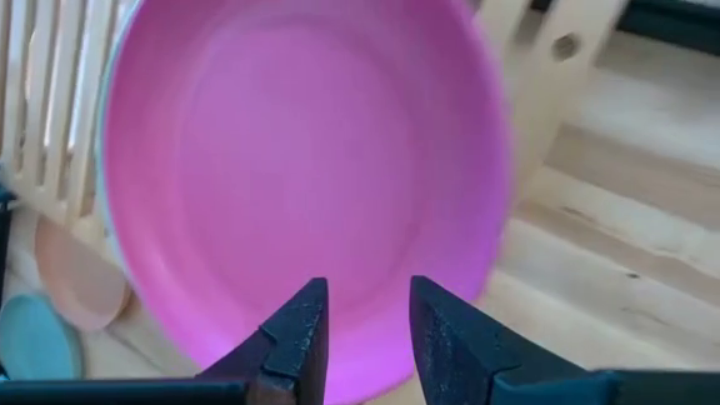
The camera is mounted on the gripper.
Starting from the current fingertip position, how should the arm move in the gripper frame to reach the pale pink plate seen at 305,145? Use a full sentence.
The fingertips will meet the pale pink plate seen at 305,145 after a gripper-frame move of 0.021m to the left, 0.025m up and 0.091m forward.

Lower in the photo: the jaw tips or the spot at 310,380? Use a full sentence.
The spot at 310,380 is lower in the photo.

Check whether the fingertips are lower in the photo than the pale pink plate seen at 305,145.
Yes.

